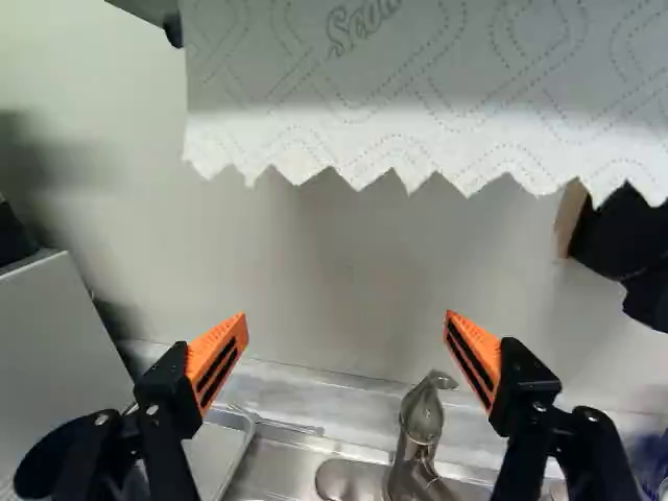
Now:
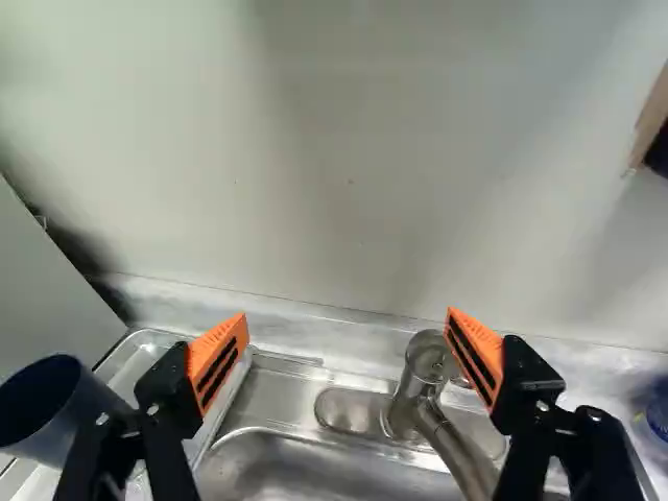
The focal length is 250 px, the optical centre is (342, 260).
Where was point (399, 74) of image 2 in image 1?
[382, 200]
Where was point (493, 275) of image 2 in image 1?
hidden
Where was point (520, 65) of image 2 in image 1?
[462, 196]
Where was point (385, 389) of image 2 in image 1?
[385, 460]
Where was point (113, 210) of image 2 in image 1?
[153, 285]
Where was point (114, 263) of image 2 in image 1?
[142, 331]
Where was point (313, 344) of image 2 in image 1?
[315, 413]
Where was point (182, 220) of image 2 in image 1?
[210, 294]
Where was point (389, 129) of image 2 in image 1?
[377, 233]
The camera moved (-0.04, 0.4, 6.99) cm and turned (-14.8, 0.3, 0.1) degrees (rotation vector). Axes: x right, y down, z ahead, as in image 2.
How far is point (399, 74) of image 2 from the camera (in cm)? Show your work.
In image 1: (382, 200)
Lens distortion: small
Without the rotation = (382, 200) rotated by (14.8, -0.3, -0.1) degrees = (385, 125)
Shift in y = 125 − 74 = 51 px
Pixels from centre = 125 − 260 = -135 px
Depth = (focal length × move down − pixels from centre × move ahead) / shift = (250 × 0.4 − (-135) × 6.99) / 51 = (100 − (-943.65)) / 51 = 1043.65 / 51 = 20.5 cm
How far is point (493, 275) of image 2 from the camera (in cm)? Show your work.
In image 1: hidden, so can't triangulate
Depth ≈ 30.1 cm
